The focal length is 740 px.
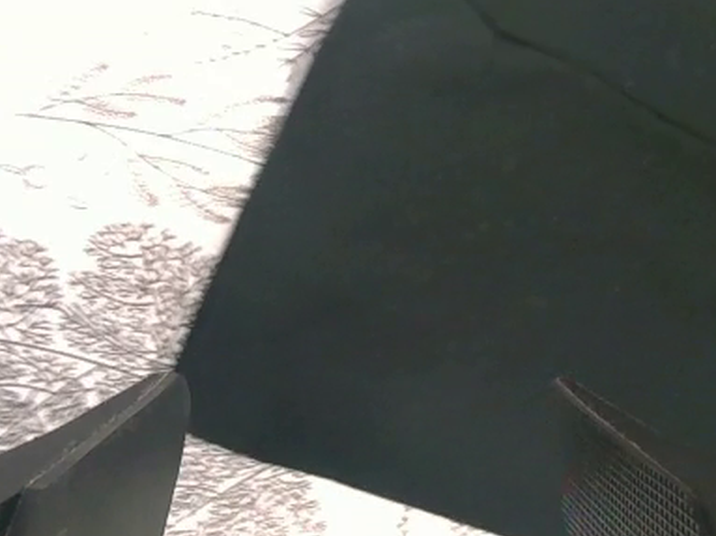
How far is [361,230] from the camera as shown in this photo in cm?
20.1

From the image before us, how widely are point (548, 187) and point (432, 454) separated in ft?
0.278

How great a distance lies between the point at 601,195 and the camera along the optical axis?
0.212 meters

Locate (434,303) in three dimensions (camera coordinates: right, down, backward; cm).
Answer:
(2.2, 1.0, -20.8)

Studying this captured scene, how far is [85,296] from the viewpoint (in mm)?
192

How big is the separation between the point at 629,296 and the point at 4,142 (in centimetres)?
17.7

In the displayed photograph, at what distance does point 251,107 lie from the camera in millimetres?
193

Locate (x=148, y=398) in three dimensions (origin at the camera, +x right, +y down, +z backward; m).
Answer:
(-0.036, 0.023, -0.126)

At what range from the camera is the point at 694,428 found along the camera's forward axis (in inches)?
9.03

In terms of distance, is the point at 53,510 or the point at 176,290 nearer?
the point at 53,510

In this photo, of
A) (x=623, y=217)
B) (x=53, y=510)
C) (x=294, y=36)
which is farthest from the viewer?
(x=623, y=217)

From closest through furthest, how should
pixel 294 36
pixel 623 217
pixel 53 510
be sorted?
pixel 53 510, pixel 294 36, pixel 623 217

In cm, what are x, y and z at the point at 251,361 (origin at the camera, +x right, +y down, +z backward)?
(-2.9, 2.6, -20.1)

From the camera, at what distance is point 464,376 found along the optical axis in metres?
0.213

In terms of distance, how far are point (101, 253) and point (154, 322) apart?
2.2 cm

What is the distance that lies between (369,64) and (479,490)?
128 millimetres

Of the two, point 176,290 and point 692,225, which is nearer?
point 176,290

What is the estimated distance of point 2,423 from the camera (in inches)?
7.58

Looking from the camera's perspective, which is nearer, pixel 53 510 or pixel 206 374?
pixel 53 510

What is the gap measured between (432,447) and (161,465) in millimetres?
102

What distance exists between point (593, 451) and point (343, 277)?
0.099 metres

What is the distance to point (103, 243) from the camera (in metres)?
0.191

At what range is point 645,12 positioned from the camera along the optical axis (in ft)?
0.677
